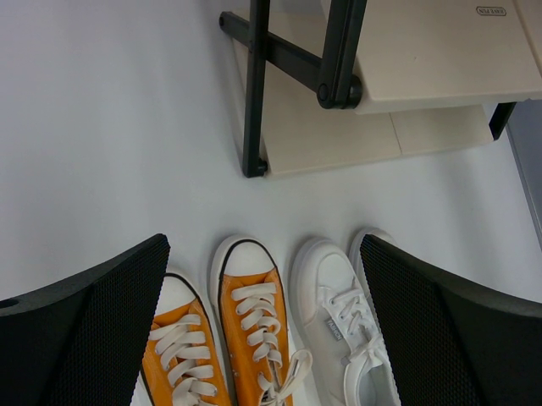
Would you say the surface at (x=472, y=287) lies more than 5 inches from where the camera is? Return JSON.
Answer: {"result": false}
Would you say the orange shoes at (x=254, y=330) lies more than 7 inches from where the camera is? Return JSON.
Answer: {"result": true}
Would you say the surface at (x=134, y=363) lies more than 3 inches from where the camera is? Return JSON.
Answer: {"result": true}
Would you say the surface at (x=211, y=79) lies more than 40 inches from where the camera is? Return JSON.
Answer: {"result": false}
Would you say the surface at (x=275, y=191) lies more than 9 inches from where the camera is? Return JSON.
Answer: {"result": true}
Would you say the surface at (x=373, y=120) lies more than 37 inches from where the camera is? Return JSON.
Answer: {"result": false}
